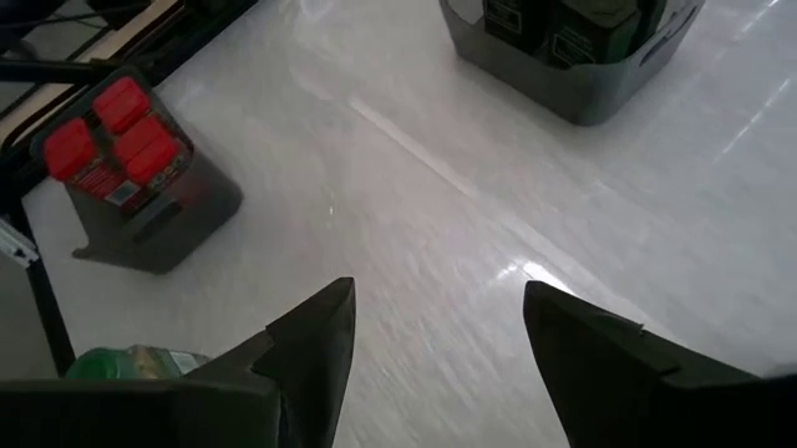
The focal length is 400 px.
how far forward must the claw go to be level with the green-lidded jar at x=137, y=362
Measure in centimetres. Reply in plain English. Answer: Only counting the approach direction, the green-lidded jar at x=137, y=362 is forward of the fingertip plane by 12.8 centimetres.
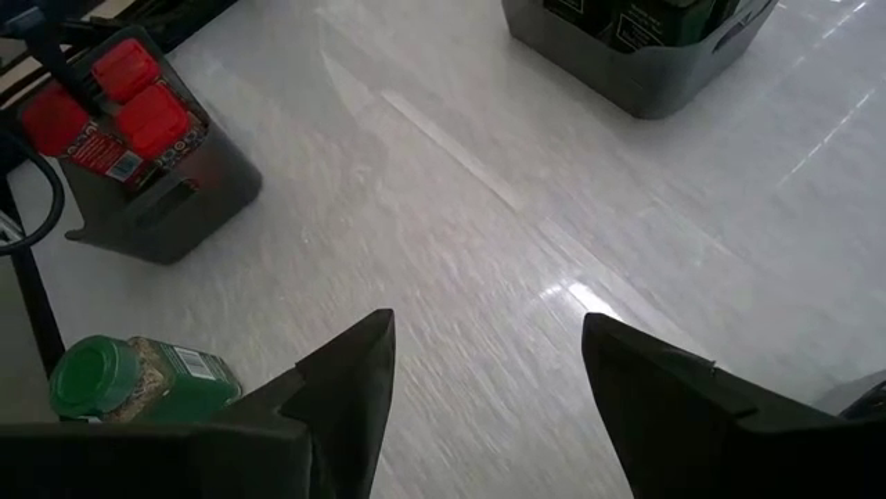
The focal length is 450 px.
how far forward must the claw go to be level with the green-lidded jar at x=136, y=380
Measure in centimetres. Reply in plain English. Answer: Only counting the approach direction, the green-lidded jar at x=136, y=380 is forward of the fingertip plane by 12.8 centimetres.
